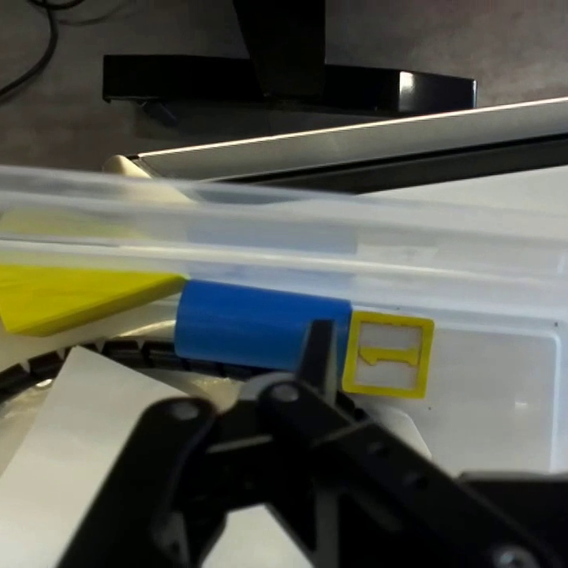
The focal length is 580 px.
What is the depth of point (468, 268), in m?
0.244
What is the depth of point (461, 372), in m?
0.242
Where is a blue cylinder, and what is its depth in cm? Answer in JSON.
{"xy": [242, 324], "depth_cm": 20.2}
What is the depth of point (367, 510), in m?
0.085
